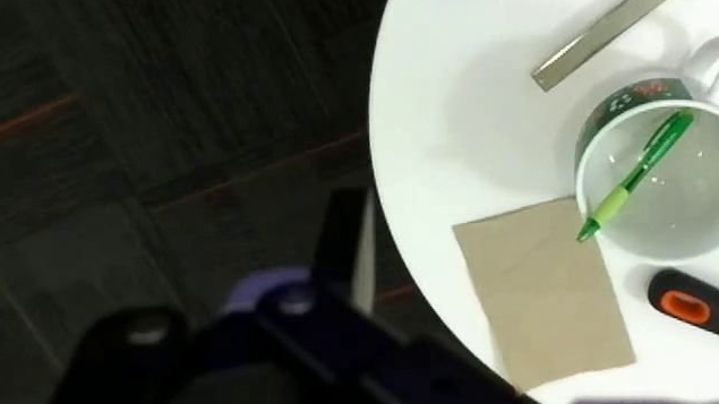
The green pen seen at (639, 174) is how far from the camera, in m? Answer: 0.524m
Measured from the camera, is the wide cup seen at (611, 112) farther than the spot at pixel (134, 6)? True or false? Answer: False
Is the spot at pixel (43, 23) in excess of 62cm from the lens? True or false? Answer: True
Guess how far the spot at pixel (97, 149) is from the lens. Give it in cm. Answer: 154.2cm
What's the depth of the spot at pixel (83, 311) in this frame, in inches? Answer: 67.8in
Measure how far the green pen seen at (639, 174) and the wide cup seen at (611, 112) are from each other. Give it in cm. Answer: 4.8cm
